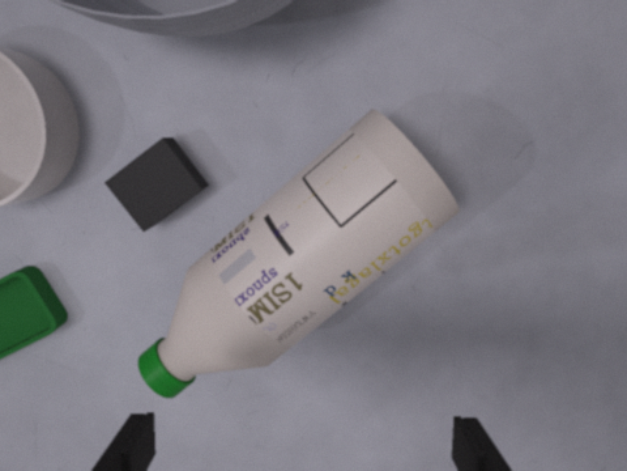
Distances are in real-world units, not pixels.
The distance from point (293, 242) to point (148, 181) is 0.093 metres.
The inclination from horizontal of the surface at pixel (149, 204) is 0°.
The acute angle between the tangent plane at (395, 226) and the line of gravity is 69°.
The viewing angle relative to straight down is 11°.
